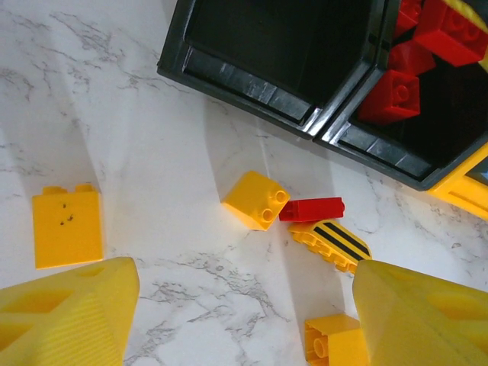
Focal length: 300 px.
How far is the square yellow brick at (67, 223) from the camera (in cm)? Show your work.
Real size ≈ 4.0 cm
Opposite edges: (66, 190), (69, 264)
Apparent size = sqrt((69 - 66)^2 + (264 - 190)^2) = 74 px
Distance from the camera = focal length * real size / apparent size = 300 * 4.0 / 74 = 16.2 cm
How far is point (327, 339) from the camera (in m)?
0.210
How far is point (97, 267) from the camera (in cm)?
8.3
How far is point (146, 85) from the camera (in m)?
0.212
